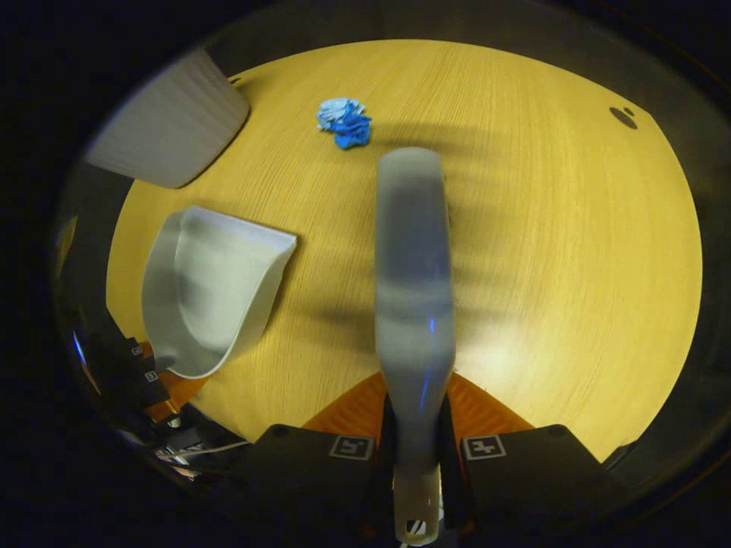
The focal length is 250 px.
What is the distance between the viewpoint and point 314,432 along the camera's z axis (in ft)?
0.232

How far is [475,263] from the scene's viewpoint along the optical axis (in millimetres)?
168

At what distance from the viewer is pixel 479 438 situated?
2.30 inches

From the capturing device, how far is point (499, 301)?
16.2 cm

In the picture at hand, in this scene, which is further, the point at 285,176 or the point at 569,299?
the point at 285,176

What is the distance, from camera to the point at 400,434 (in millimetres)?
86

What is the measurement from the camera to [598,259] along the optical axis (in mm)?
139

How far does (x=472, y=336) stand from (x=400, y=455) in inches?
4.62

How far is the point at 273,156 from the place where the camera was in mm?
216

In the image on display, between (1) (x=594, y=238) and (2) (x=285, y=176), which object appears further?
(2) (x=285, y=176)

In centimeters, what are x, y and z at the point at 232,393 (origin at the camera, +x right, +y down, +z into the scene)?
(-16.6, 15.5, 22.4)

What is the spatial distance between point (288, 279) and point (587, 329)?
0.269 meters

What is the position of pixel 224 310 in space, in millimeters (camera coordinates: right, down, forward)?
(-150, 41, 222)

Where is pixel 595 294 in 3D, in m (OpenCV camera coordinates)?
(0.195, 0.020, 0.139)

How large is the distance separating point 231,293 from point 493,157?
0.929 feet

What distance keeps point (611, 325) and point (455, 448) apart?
0.208 m

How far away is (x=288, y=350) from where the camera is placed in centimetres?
20.2

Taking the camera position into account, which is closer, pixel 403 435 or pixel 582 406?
pixel 403 435

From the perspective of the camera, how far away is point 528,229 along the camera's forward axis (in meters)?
0.159

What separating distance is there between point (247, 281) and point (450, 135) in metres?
0.240

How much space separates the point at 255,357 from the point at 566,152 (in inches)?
15.07
